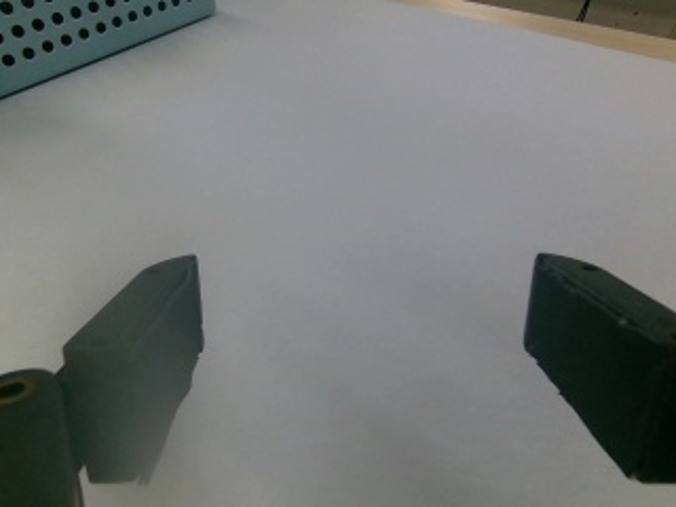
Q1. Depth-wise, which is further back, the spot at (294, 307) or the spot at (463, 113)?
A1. spot at (463, 113)

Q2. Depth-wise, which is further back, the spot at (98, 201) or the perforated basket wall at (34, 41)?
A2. perforated basket wall at (34, 41)

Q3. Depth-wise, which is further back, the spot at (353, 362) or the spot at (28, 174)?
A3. spot at (28, 174)

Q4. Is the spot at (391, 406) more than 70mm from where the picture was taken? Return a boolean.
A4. true

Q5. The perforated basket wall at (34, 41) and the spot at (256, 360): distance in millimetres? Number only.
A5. 314

